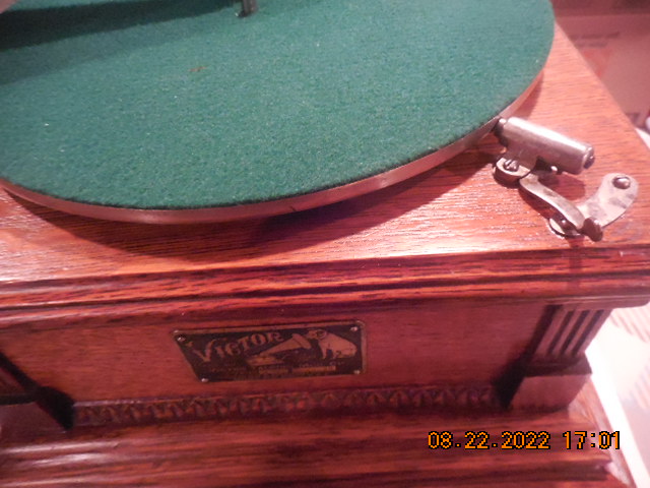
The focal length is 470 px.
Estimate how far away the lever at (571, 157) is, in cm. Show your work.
Edge pixels: (495, 126), (619, 218)
Actual size ≈ 4.8 cm
Size in pixels = √((619 - 495)² + (218 - 126)²) = 154 px
Depth = focal length · actual size / size in pixels = 470 · 4.8 / 154 = 14.6 cm
